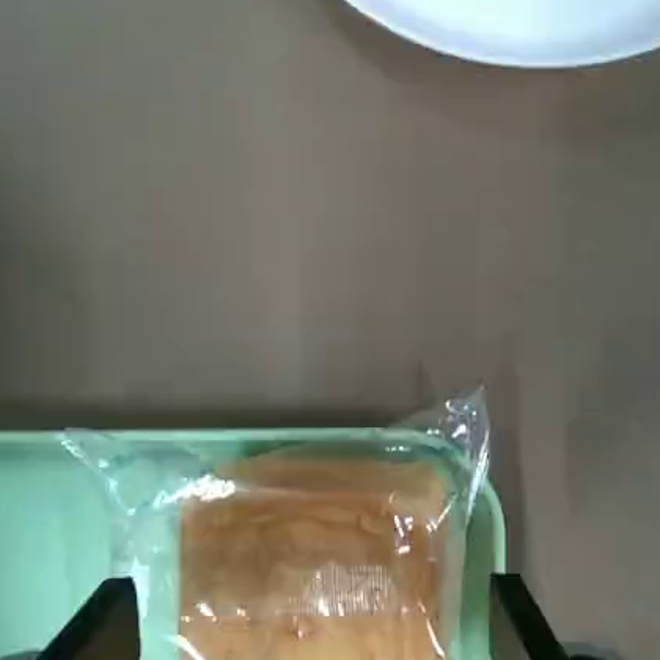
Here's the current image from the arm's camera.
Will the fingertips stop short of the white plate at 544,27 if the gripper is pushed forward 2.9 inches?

no

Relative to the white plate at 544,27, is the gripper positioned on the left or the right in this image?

left

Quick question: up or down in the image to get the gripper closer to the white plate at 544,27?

up

